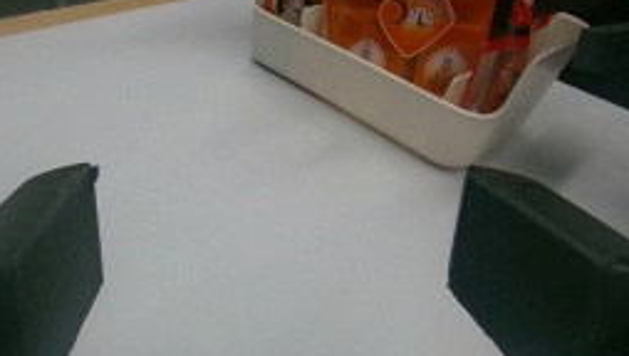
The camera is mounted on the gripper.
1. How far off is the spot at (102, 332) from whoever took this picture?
Estimated at 22.9 centimeters.
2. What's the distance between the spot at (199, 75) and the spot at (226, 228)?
Close to 18.5 centimeters.
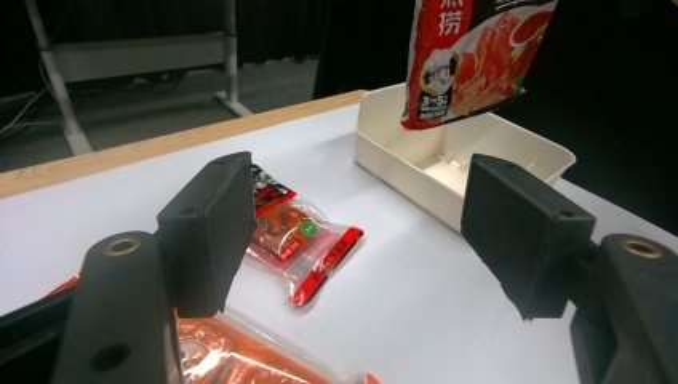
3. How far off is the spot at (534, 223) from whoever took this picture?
Estimated at 7.8 centimeters.
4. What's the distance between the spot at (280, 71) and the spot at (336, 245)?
Close to 234.9 centimeters.
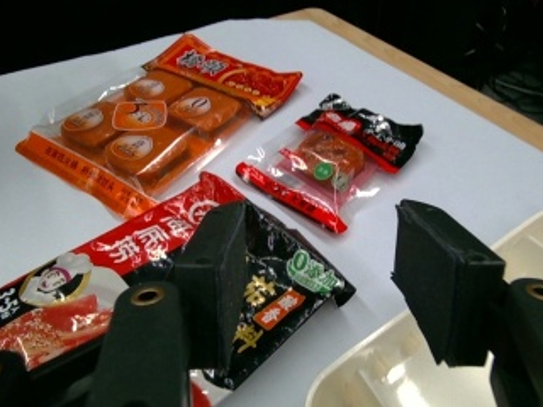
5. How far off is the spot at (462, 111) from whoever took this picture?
Estimated at 40.2 centimeters.
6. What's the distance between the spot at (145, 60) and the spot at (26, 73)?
Close to 14.2 centimeters.
